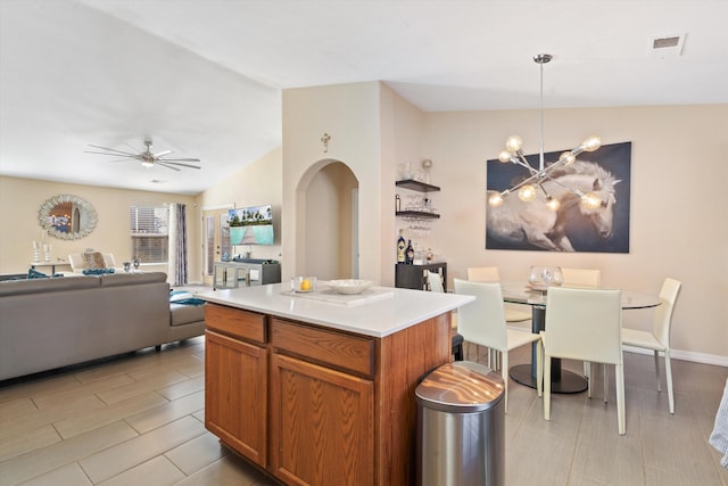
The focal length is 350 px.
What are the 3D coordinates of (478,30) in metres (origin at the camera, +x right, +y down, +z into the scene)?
(0.86, -1.60, 2.61)

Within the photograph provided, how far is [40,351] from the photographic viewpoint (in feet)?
9.96

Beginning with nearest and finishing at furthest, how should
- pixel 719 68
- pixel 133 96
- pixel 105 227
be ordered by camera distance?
pixel 719 68, pixel 133 96, pixel 105 227

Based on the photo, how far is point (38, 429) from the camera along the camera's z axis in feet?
7.50

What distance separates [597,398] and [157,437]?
3.21m

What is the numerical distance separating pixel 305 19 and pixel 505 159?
2.02 metres

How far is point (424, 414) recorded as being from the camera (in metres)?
1.37

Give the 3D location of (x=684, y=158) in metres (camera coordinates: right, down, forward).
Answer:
(3.29, -0.86, 3.56)

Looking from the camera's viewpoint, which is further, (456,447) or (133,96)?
(133,96)

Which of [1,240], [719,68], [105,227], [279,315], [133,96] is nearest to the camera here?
[279,315]

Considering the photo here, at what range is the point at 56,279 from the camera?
10.5 ft

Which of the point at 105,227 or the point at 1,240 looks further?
the point at 105,227

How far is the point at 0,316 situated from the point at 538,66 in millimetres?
5060

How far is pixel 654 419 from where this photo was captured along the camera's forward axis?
94.5 inches

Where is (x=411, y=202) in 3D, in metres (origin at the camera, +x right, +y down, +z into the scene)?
(0.63, -0.54, 4.60)

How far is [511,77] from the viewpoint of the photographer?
3.40m

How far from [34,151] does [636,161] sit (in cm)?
857

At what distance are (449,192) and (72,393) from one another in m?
4.48

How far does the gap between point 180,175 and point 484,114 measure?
21.2ft

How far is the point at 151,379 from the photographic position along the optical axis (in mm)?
3102

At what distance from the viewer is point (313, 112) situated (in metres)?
4.25

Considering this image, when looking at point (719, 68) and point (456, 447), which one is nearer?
point (456, 447)

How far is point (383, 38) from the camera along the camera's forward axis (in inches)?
113
